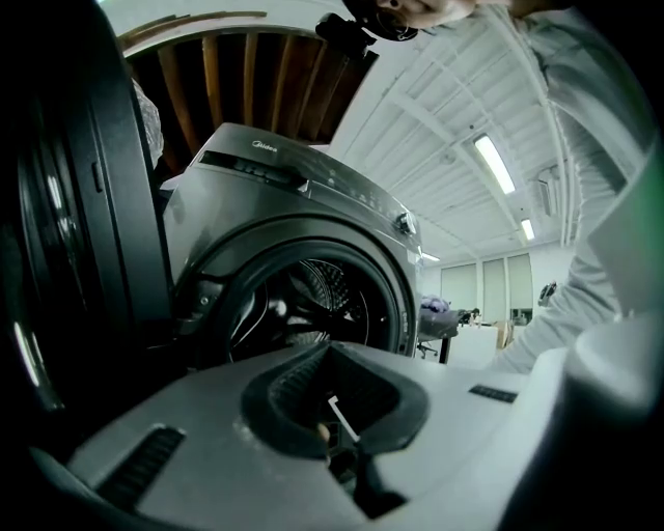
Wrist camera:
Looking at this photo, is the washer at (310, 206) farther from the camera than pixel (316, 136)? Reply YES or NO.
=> NO
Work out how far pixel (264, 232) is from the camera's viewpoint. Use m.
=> Depth: 0.21 metres.
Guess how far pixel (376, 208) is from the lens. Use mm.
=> It's 329 millimetres away.
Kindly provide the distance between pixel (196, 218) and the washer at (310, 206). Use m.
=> The distance is about 0.17 metres.
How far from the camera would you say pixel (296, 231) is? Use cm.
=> Looks like 24 centimetres.
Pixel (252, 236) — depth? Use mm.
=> Around 203 millimetres.
